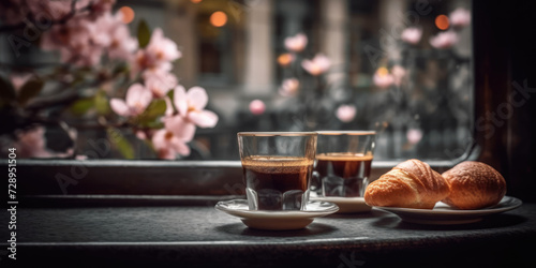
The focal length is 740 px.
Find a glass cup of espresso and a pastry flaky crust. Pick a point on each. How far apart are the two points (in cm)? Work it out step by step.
Glass cup of espresso: at (277, 168), depth ≈ 78.5 cm
Pastry flaky crust: at (407, 187), depth ≈ 76.9 cm
Offset in the image plane ≈ 13.6 cm
Depth offset = 78.5 − 76.9 = 1.6 cm
Distance = √(offset in the image plane² + depth offset²) = √(13.6² + 1.6²) = 13.7 cm
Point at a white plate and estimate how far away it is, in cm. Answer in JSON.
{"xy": [451, 212], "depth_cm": 75.3}
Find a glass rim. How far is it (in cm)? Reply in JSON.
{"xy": [277, 133], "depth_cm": 78.0}
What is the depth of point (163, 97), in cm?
90.8
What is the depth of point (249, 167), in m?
0.796
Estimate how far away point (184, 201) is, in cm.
93.4
